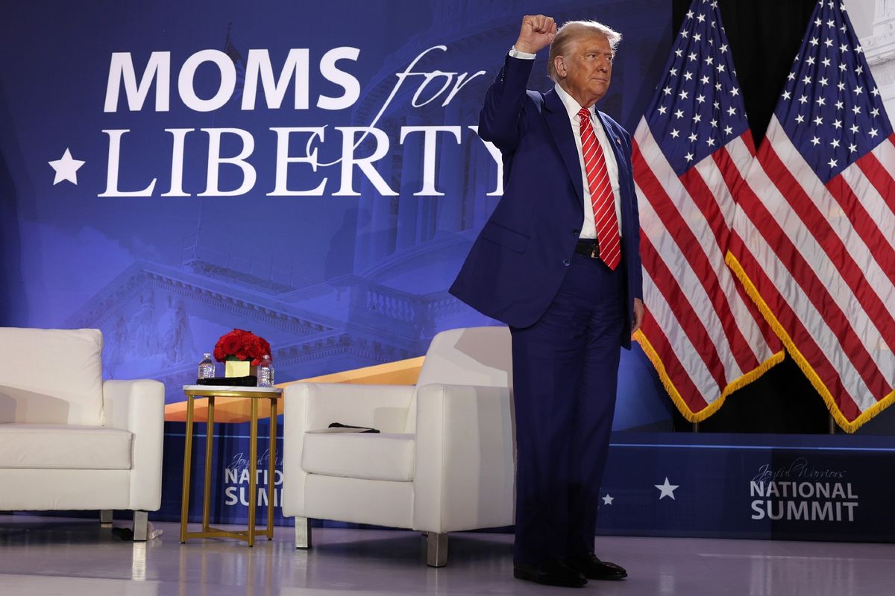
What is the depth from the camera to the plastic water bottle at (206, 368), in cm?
404.7
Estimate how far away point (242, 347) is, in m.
3.889
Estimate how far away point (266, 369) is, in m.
3.975
